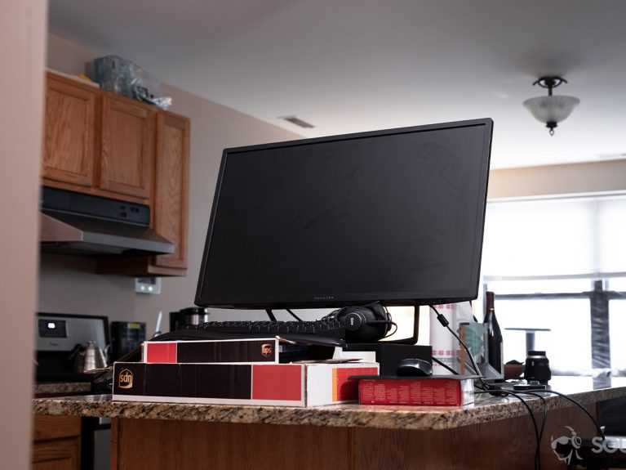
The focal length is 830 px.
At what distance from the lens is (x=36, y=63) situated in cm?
69

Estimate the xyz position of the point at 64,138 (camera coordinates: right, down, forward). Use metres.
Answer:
(-1.16, -0.45, 3.85)

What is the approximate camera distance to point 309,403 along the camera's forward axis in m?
1.13

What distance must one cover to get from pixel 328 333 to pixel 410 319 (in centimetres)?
418

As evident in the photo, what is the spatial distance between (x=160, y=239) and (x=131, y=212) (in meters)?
0.20

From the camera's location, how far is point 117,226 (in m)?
4.09

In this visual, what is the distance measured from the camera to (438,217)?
4.73 feet

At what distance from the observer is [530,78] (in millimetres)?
4900

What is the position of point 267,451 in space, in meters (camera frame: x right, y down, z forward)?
(-0.07, 0.34, 1.31)

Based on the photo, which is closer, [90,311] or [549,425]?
[549,425]

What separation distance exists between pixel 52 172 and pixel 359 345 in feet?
8.81

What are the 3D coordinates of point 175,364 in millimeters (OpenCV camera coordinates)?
(-208, 197, 1259)

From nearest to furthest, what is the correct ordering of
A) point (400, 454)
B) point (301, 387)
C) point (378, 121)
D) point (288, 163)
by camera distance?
1. point (301, 387)
2. point (400, 454)
3. point (288, 163)
4. point (378, 121)

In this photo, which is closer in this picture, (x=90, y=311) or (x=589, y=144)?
(x=90, y=311)

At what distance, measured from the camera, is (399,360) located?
141 centimetres

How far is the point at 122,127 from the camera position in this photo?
13.8ft

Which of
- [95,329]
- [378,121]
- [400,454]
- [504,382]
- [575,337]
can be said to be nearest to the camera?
[400,454]

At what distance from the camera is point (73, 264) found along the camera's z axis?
429cm

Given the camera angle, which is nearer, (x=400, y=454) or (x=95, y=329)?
(x=400, y=454)

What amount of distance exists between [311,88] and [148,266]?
4.99ft

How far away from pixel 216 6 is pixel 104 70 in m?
0.82

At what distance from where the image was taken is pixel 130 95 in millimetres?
4360

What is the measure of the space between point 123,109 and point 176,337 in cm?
307
